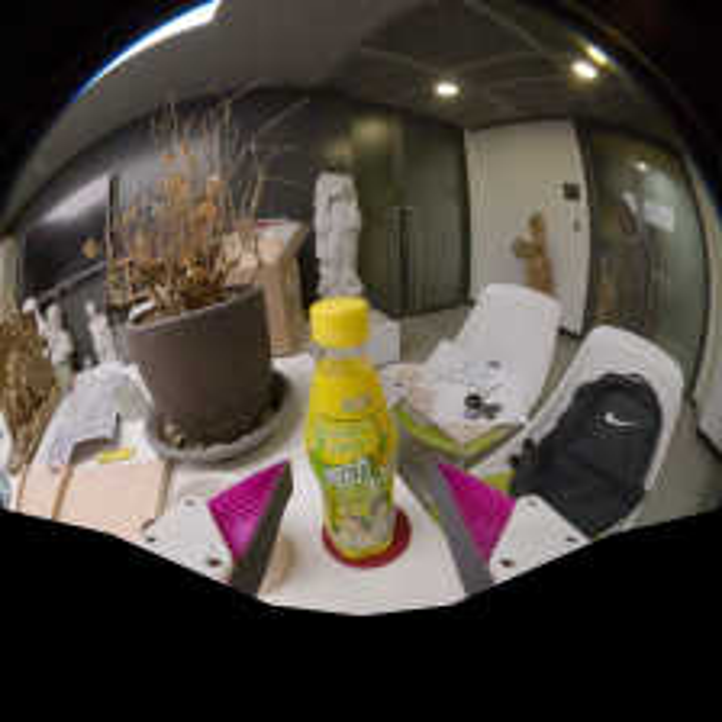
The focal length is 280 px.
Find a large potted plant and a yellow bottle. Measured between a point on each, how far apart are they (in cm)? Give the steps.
Large potted plant: pixel (201, 352), depth ≈ 29.3 cm
Yellow bottle: pixel (352, 439), depth ≈ 15.5 cm
Offset across the image ≈ 19.1 cm
Depth offset = 29.3 − 15.5 = 13.8 cm
Total distance = √(offset across the image² + depth offset²) = √(19.1² + 13.8²) = 23.6 cm
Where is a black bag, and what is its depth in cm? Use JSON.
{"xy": [559, 468], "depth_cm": 49.2}
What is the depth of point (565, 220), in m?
2.162
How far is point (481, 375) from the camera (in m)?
1.020
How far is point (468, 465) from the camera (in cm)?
126.3
